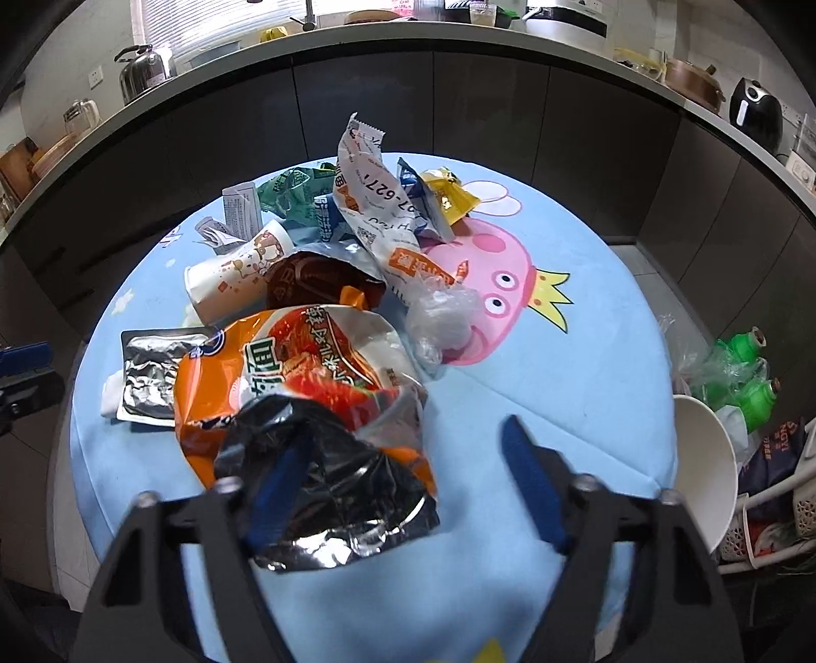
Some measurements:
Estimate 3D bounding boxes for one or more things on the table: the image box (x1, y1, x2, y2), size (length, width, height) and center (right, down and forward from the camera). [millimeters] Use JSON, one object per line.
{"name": "crumpled clear plastic bag", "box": [405, 273, 480, 375], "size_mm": [40, 40, 39], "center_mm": [18, -1, 177]}

